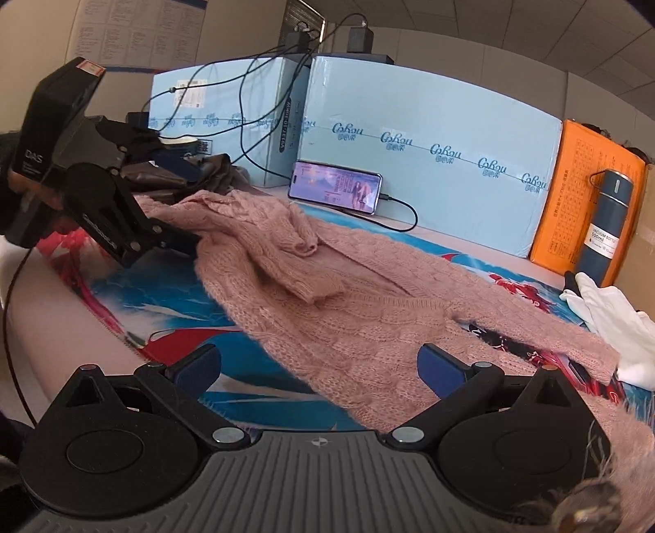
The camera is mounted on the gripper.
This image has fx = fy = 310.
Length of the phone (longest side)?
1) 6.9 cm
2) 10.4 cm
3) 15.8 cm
3
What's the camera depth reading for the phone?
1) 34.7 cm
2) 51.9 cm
2
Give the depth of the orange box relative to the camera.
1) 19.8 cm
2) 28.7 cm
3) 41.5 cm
3
